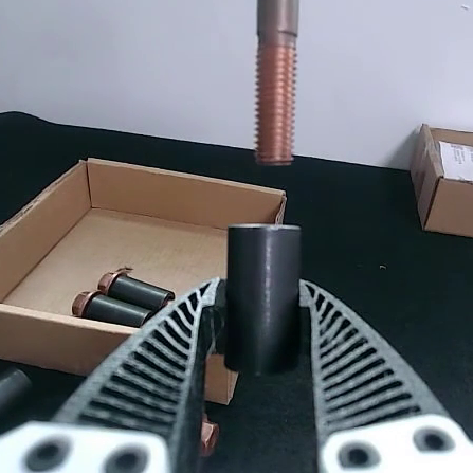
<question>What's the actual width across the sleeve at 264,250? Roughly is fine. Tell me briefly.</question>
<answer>The physical width of the sleeve at 264,250 comes out to 0.02 metres.</answer>
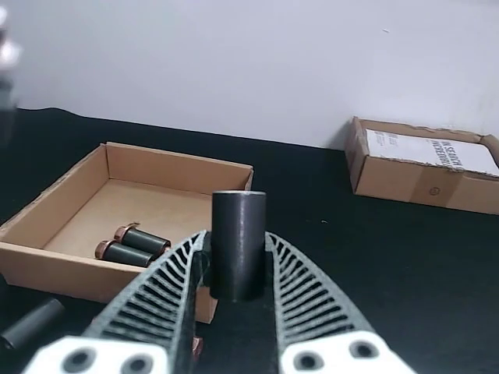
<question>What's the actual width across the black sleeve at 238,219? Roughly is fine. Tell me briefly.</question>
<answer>The physical width of the black sleeve at 238,219 comes out to 0.02 metres.</answer>
